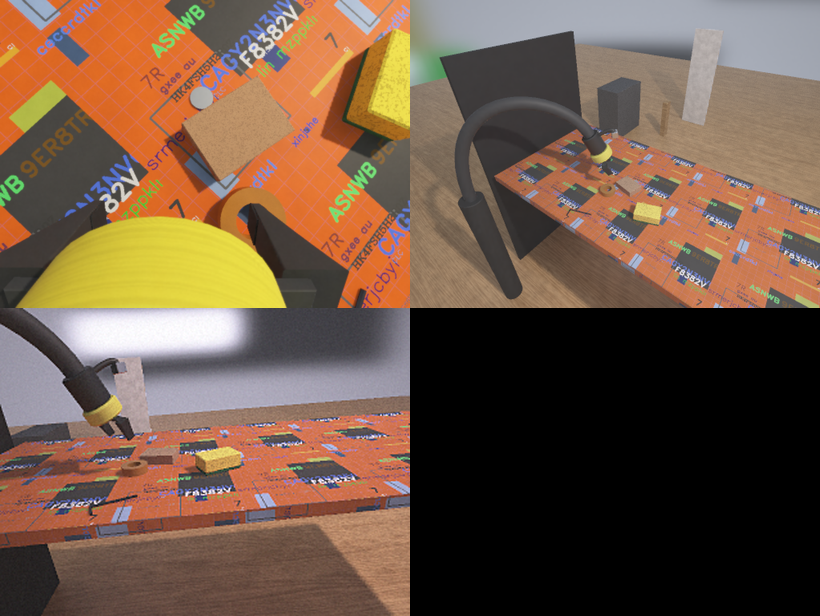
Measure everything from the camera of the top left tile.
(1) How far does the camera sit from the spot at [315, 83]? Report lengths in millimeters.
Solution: ~236 mm
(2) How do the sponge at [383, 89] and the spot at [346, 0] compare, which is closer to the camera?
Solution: the sponge at [383, 89]
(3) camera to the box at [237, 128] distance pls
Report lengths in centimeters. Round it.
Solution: ~20 cm
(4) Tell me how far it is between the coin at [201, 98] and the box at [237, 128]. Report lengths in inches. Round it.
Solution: ~2 in
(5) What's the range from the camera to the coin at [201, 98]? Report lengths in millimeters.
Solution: ~222 mm
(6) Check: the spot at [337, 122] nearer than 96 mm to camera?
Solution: no
